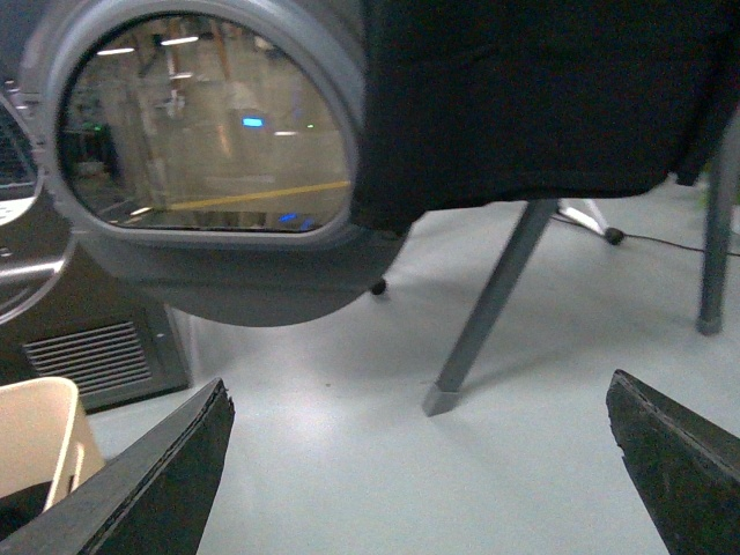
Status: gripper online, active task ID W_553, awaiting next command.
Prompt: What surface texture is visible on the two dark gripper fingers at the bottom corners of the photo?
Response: Fine, closely spaced ridges

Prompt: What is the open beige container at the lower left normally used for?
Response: It is normally used for holding or storing items.

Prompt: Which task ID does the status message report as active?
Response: W_553

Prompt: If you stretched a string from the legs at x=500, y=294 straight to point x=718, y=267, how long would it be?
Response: 513 millimeters

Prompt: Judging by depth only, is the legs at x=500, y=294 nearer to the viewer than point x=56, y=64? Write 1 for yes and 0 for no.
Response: 0

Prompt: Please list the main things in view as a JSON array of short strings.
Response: ["gripper fingers", "beige container", "rounded silver-framed window", "black item at the top", "grey legs", "vent grille", "cable", "floor"]

